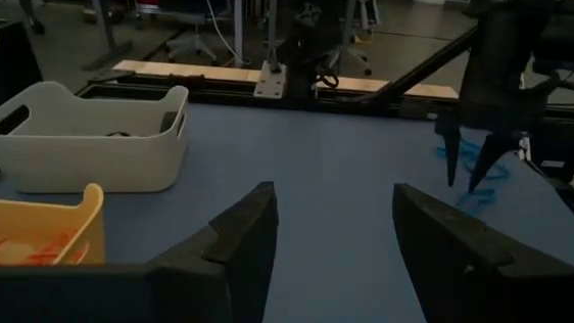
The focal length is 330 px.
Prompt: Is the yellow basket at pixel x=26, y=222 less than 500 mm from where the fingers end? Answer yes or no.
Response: yes

